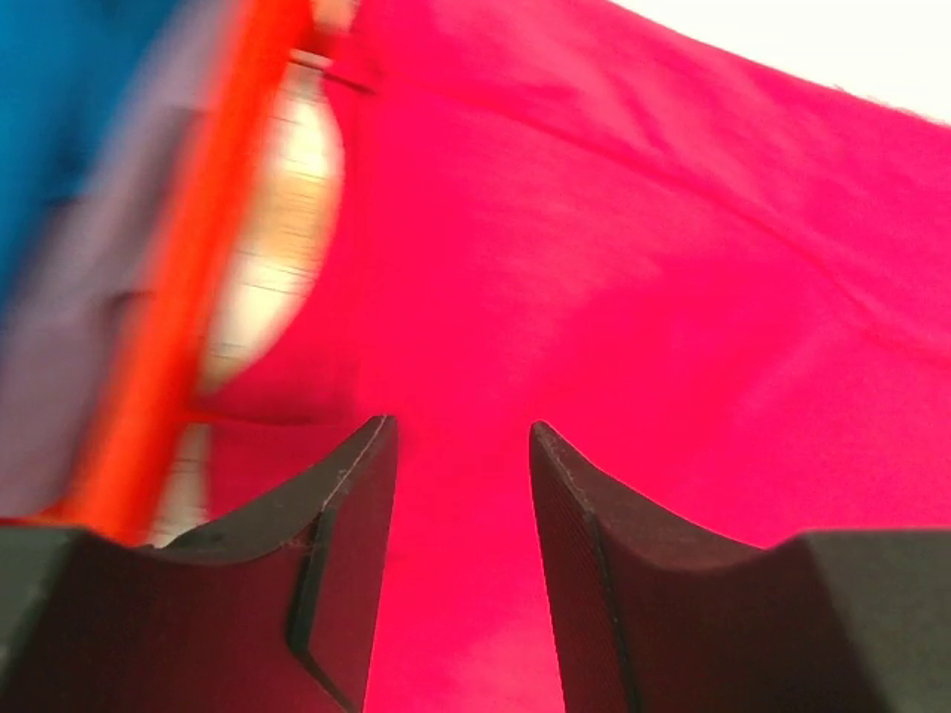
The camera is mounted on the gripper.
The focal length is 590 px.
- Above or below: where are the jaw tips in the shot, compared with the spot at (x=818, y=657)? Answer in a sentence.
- The jaw tips appear above the spot at (x=818, y=657) in the shot.
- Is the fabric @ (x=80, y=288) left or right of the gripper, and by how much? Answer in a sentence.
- I'd say 107 mm to the left.
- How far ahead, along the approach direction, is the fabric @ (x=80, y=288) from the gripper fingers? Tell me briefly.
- Something like 38 mm.
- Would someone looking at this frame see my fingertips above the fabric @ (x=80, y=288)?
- No.
